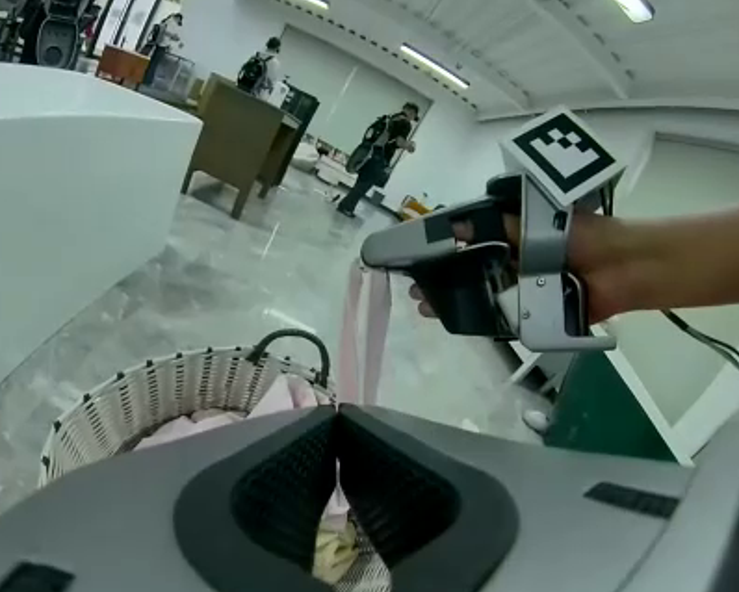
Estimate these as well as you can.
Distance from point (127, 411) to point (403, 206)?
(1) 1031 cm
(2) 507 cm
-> 2
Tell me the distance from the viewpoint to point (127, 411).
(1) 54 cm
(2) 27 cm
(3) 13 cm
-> 2
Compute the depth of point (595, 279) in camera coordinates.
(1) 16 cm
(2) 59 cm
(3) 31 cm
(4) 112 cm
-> 1
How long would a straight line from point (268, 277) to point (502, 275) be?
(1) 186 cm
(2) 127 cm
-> 2
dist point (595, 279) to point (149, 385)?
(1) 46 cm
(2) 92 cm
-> 1
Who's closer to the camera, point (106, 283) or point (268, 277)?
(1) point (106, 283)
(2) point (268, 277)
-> 1
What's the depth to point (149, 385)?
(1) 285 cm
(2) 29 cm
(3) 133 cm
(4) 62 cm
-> 2
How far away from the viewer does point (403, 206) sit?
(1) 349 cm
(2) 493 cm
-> 2
